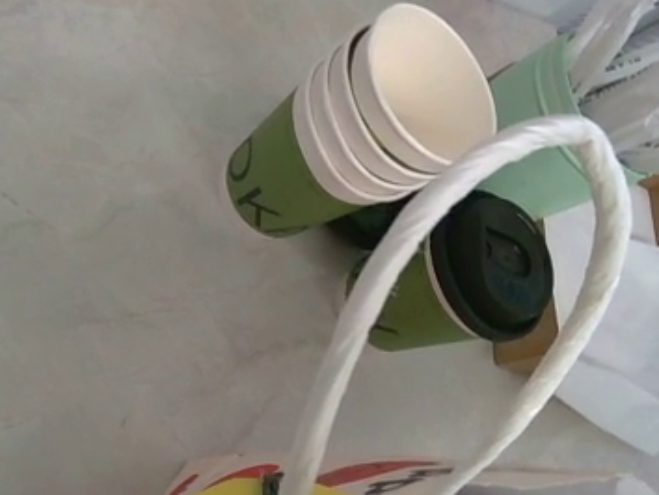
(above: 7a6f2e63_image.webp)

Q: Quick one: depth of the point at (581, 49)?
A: roughly 0.451 m
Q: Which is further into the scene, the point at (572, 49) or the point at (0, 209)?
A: the point at (572, 49)
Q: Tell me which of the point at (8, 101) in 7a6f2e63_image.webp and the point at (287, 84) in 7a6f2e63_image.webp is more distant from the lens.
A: the point at (287, 84) in 7a6f2e63_image.webp
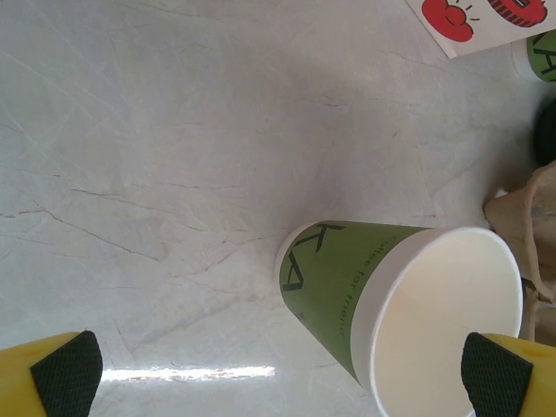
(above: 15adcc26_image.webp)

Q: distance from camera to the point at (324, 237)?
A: roughly 0.196 m
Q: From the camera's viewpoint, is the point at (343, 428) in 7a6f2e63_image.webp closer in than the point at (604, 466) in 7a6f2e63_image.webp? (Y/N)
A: Y
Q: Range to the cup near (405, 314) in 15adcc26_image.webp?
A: roughly 0.198 m
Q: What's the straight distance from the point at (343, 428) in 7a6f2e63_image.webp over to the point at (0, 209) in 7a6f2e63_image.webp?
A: roughly 0.243 m
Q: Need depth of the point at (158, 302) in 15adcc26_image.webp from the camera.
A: roughly 0.203 m
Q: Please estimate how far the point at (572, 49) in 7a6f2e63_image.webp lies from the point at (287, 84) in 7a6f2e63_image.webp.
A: roughly 0.190 m
